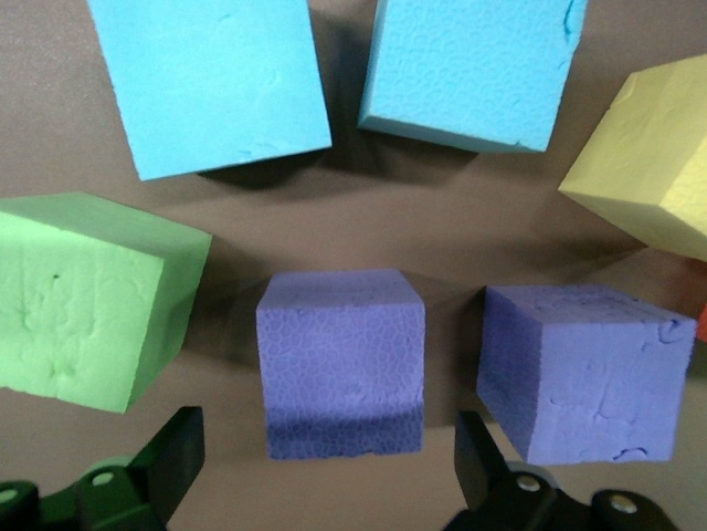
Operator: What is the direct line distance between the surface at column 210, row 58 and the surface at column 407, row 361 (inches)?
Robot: roughly 4.5 in
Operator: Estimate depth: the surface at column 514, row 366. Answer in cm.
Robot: The depth is 17.9 cm.
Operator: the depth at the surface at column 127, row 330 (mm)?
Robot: The depth is 144 mm.
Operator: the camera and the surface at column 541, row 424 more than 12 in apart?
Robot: No.
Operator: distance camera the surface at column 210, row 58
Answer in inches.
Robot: Around 4.9 in.
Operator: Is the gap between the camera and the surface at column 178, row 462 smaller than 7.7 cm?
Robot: No.
